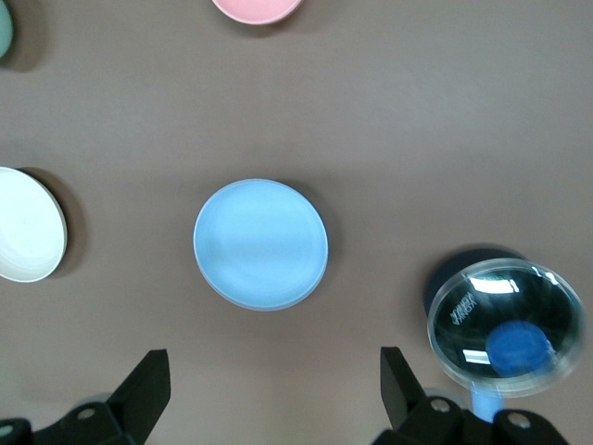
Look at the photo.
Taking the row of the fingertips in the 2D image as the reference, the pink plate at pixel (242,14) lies above it.
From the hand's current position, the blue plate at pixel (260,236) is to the left.
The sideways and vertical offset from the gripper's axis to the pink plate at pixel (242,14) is 5.8 centimetres left and 29.2 centimetres up.
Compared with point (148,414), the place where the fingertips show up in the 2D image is higher.
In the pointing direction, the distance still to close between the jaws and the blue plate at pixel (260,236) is 37.8 centimetres.
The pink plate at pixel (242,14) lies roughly 44.3 centimetres from the fingertips.
